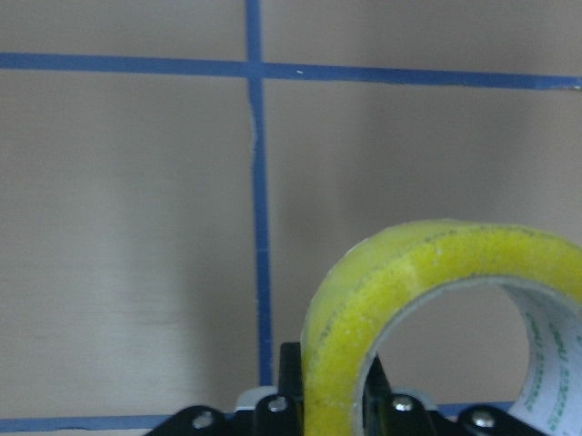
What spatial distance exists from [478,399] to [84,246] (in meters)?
0.304

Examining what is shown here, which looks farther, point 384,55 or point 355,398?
point 384,55

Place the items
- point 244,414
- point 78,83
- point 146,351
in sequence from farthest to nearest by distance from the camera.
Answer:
point 146,351 → point 78,83 → point 244,414

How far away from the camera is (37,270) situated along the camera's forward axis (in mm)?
276

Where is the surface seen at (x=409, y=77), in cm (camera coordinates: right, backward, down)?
(7.2, -27.7, -9.1)

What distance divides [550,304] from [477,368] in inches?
7.71

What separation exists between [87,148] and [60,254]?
7.2 centimetres

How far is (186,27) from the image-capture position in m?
0.261

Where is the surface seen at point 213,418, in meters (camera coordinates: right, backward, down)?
(-0.022, -0.109, 0.052)

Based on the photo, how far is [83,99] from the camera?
0.262m

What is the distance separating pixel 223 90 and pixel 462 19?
16.0 cm

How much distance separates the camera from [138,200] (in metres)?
0.274

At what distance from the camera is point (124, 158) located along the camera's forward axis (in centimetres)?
26.8

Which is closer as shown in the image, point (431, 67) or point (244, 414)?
point (244, 414)

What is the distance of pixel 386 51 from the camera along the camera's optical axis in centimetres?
27.2

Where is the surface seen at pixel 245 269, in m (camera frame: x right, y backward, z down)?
(-0.036, -0.288, 0.036)

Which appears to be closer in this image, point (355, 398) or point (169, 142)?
point (355, 398)

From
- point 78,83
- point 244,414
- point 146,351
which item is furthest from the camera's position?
point 146,351

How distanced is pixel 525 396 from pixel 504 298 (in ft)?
0.462

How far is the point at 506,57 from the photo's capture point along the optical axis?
278mm

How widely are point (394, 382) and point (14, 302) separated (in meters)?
0.268

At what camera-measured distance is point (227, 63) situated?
0.874 feet

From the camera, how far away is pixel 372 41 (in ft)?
0.887
